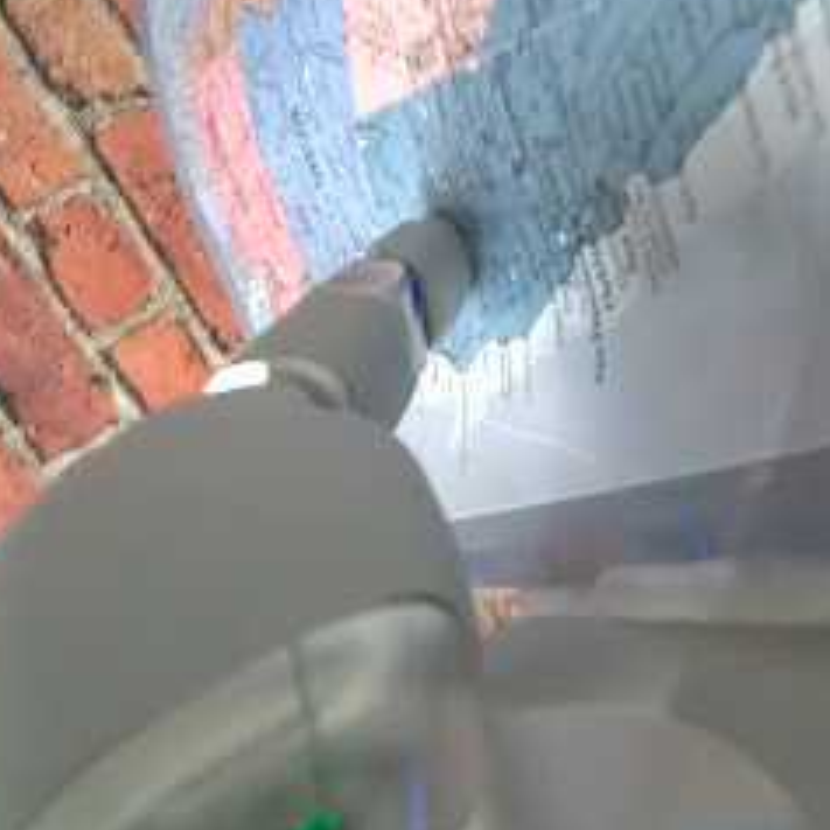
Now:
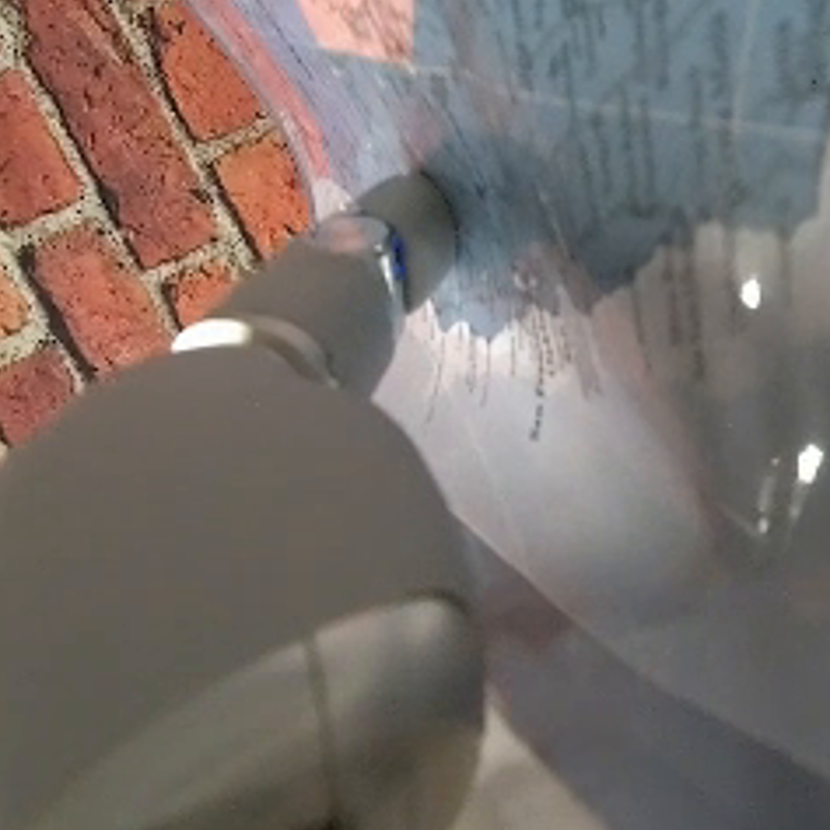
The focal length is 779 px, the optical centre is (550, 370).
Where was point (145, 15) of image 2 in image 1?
[31, 224]
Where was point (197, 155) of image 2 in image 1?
[92, 344]
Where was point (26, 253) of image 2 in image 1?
out of view
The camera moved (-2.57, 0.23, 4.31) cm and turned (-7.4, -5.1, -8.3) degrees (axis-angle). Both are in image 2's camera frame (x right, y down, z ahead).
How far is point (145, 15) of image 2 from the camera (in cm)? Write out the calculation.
Same point in image 1: (31, 224)
Lens distortion: small, but non-square pixels can throw off triangulation
Depth by eye ≈ 53.1 cm
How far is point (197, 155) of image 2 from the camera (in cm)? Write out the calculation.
Same point in image 1: (92, 344)
Lens distortion: small, but non-square pixels can throw off triangulation
Depth by eye ≈ 55.1 cm
